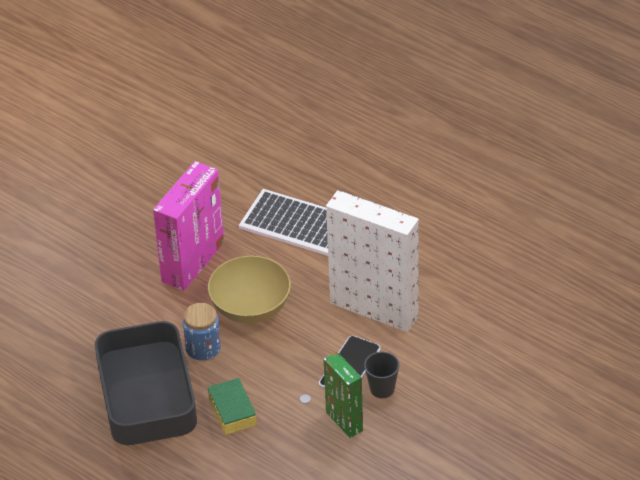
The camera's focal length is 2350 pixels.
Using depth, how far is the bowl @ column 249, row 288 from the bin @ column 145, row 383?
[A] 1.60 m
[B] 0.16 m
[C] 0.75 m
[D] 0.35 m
[D] 0.35 m
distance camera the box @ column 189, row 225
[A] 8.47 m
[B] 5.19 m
[B] 5.19 m
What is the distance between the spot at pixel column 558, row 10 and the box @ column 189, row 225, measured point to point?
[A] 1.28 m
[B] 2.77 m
[A] 1.28 m
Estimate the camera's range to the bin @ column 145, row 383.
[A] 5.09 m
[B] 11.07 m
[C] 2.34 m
[A] 5.09 m
